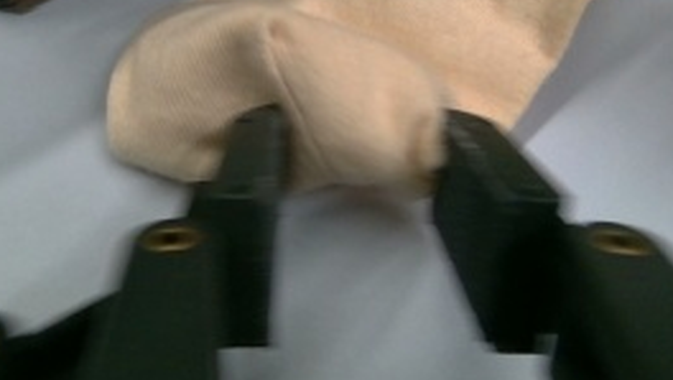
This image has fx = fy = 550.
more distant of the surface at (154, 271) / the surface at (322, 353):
surface at (322, 353)
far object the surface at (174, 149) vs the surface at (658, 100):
surface at (658, 100)
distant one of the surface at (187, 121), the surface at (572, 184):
surface at (572, 184)
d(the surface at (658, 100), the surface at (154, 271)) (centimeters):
14
